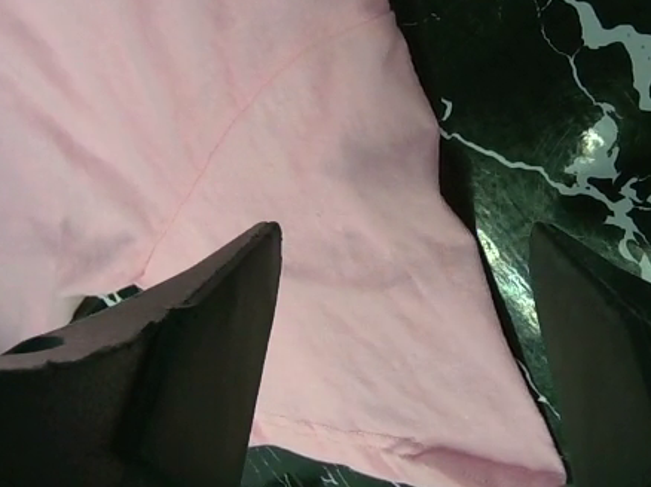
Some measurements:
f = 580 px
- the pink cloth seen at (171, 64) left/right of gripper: left
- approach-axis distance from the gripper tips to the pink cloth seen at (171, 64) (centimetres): 8.6
